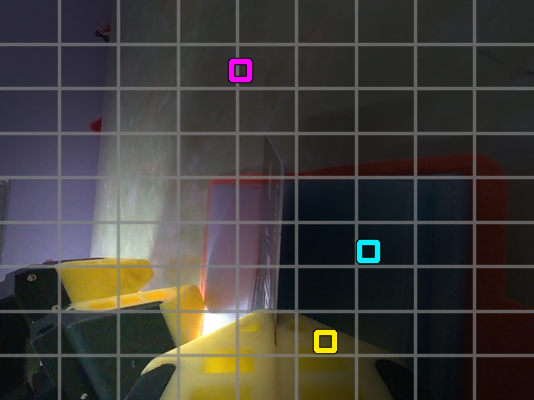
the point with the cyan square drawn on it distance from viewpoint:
10cm
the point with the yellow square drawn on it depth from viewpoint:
7cm
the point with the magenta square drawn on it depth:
18cm
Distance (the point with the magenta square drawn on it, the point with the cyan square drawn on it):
13cm
